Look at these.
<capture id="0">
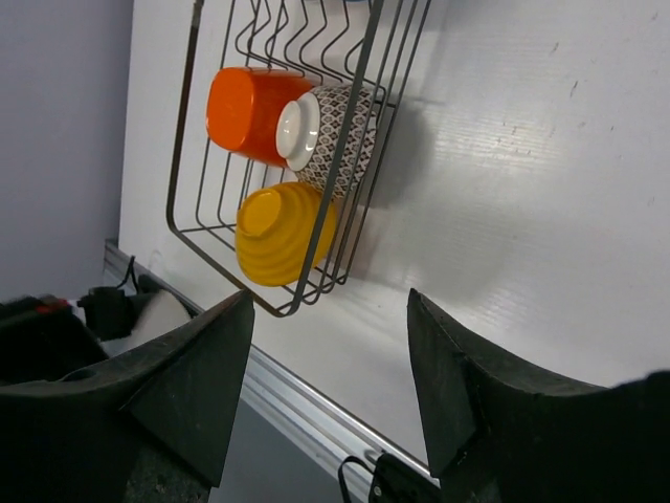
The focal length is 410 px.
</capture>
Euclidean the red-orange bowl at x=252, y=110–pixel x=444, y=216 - 21.7 centimetres
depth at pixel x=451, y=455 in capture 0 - 8.6 centimetres
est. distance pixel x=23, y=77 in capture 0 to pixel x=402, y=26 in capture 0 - 74.7 centimetres
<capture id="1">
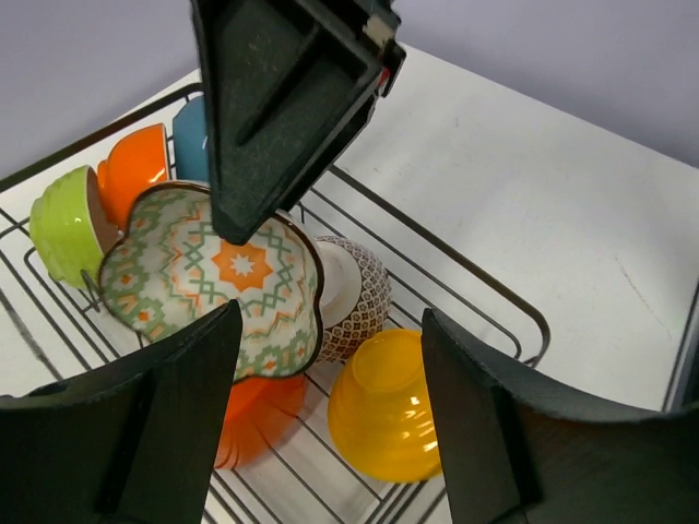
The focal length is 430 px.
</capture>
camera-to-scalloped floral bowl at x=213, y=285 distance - 18.3 centimetres
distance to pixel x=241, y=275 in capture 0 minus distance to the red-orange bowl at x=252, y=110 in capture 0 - 19.6 centimetres
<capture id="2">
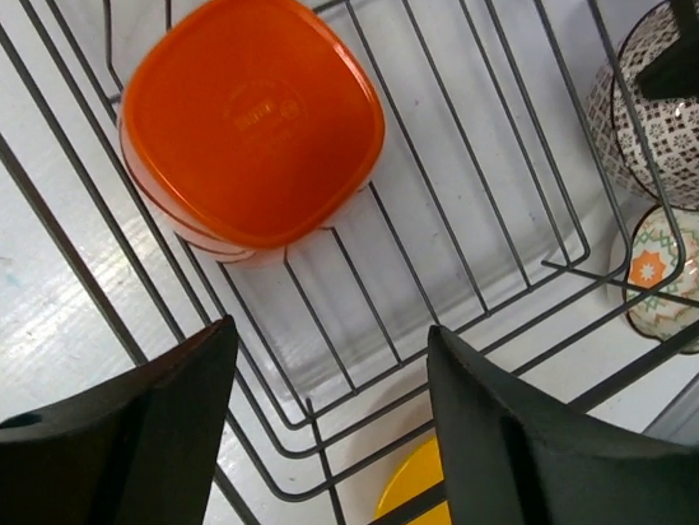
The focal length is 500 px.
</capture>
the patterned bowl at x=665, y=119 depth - 28.8 centimetres
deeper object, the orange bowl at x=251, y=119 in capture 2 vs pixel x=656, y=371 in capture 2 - Pixel x=656, y=371 in capture 2
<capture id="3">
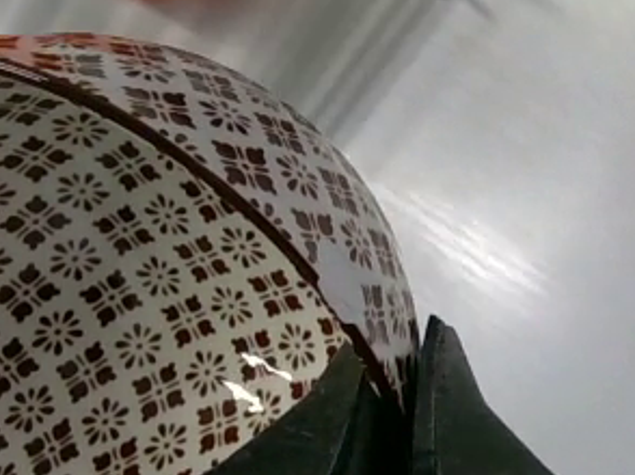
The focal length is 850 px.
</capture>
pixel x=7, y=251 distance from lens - 18.0 centimetres
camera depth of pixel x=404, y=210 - 33.6 centimetres
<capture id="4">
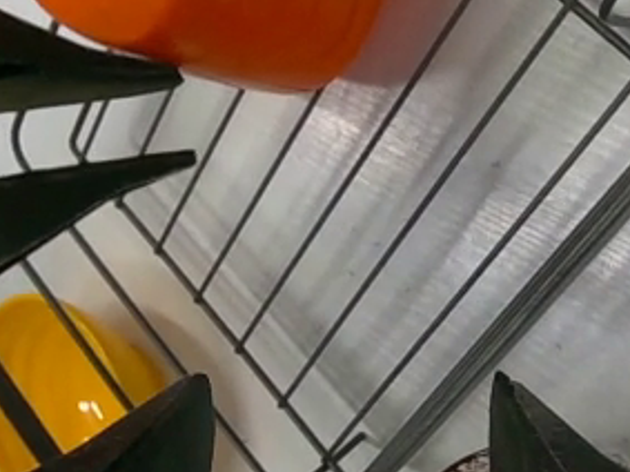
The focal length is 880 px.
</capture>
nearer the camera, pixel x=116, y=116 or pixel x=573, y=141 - Pixel x=573, y=141
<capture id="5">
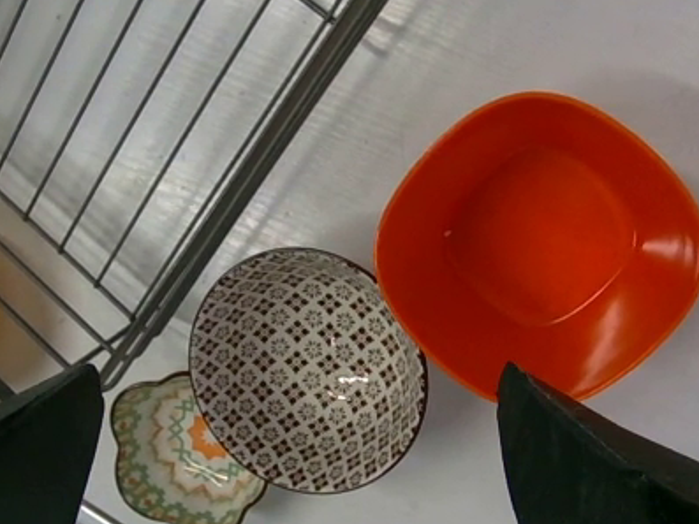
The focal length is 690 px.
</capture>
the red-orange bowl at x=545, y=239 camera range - 32.9 centimetres
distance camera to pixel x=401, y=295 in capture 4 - 33.6 centimetres
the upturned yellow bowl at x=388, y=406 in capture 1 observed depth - 27.8 centimetres
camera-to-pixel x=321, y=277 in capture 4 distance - 36.1 centimetres
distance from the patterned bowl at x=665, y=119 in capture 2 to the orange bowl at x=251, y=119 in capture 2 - 24.7 centimetres
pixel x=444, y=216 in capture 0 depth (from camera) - 39.0 centimetres
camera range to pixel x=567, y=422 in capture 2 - 7.7 centimetres
